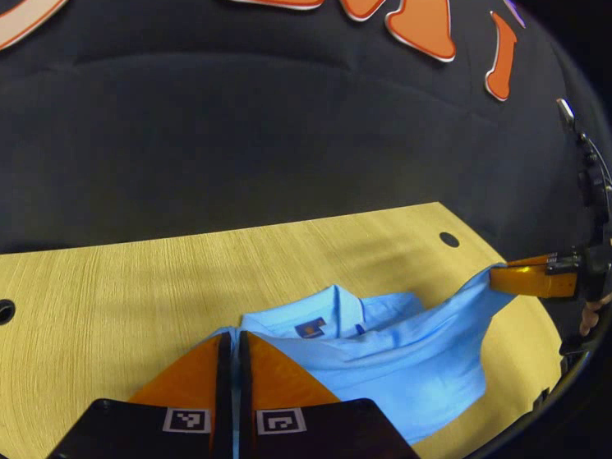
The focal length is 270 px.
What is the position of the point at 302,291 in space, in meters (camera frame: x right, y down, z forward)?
(-0.002, 0.103, 0.379)

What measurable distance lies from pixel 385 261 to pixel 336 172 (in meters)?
0.201

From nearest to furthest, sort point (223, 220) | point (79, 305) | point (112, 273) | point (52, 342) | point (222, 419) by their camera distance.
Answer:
1. point (222, 419)
2. point (52, 342)
3. point (79, 305)
4. point (112, 273)
5. point (223, 220)

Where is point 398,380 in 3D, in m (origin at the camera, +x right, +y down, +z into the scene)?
(0.112, 0.179, 0.228)

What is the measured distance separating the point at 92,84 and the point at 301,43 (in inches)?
9.85

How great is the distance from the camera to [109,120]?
21.6 cm

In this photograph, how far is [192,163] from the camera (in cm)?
31.5

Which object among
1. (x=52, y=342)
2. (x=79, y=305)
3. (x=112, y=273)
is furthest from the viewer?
(x=112, y=273)

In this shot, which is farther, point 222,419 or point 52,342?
point 52,342

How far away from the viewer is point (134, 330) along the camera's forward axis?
0.832ft

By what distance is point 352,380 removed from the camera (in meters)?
0.215

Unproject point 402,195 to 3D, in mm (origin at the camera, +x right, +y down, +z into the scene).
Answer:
(233, -86, 594)

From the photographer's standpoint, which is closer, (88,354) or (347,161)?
(88,354)

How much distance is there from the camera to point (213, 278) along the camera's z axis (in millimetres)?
361

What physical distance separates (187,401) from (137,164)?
32.1 centimetres

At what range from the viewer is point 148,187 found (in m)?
0.310

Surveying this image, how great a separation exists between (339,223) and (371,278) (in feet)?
0.529

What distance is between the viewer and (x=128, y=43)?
0.160m

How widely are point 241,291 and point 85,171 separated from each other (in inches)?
11.50

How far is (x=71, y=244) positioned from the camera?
31.4 cm

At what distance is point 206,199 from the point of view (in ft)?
1.226

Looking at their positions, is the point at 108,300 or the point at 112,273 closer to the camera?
the point at 108,300

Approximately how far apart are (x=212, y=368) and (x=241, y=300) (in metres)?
0.254
